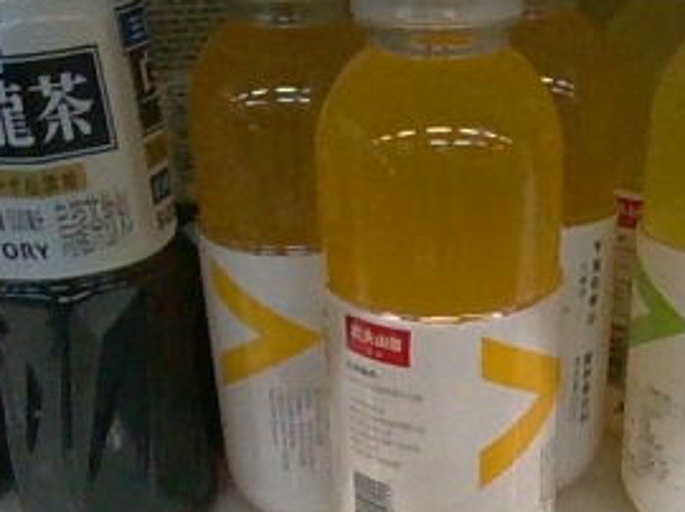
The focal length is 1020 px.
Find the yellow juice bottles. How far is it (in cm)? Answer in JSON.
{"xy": [440, 280], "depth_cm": 24.4}
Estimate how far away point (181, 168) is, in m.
0.312
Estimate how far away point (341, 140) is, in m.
0.237
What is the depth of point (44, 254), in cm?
26.7
